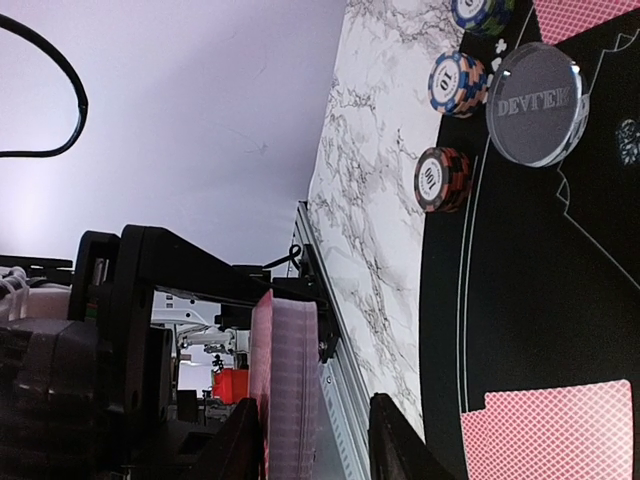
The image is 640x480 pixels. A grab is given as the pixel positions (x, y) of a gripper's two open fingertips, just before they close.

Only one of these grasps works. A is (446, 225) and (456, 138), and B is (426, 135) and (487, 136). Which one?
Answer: A

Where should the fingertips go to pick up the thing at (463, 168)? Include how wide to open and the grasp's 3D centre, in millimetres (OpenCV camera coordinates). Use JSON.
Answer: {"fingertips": [[441, 229], [453, 133]], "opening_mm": 61, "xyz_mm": [86, -35, 203]}

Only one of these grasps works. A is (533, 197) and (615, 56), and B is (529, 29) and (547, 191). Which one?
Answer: B

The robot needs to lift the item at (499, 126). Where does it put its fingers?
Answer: [[509, 180], [558, 27]]

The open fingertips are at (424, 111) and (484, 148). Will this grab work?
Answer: No

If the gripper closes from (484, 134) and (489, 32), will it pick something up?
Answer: No

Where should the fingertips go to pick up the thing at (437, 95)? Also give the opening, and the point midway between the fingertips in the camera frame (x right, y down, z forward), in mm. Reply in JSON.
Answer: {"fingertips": [[450, 135], [456, 45]], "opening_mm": 62, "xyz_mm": [91, -94, 193]}

